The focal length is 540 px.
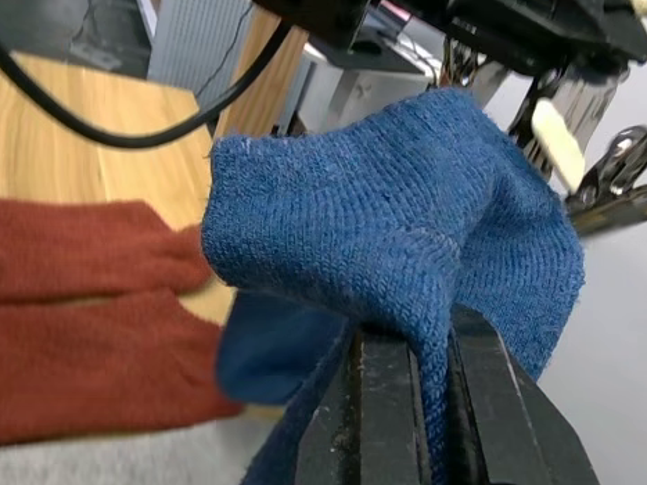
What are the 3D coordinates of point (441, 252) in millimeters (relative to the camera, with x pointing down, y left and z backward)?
(2, -20, -89)

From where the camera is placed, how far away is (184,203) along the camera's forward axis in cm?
44.1

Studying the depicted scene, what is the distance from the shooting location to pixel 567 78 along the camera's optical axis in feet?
0.45

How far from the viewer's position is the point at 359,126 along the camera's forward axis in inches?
4.67

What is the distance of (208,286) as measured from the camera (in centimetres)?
36.9

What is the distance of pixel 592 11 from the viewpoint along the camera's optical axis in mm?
128

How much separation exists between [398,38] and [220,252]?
47.08 inches

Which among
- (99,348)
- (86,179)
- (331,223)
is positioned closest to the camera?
(331,223)

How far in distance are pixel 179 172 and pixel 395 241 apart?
0.41 metres

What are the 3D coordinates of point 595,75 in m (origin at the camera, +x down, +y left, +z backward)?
(-0.044, -0.072, -0.138)

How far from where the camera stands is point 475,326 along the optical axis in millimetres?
82

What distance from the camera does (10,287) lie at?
1.007ft

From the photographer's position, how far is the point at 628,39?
0.439 ft

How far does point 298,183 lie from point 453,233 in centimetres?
3.1

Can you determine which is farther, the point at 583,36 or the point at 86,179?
the point at 86,179

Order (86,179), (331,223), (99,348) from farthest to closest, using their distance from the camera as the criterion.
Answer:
(86,179) > (99,348) > (331,223)

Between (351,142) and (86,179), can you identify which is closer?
(351,142)

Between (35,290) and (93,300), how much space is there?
0.03m

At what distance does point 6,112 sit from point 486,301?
0.44m

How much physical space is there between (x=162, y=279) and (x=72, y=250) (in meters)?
0.06

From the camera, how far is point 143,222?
1.277ft

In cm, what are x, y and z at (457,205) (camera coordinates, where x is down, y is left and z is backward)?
(-0.7, -2.6, -10.3)

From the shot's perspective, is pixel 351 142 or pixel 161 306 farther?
pixel 161 306
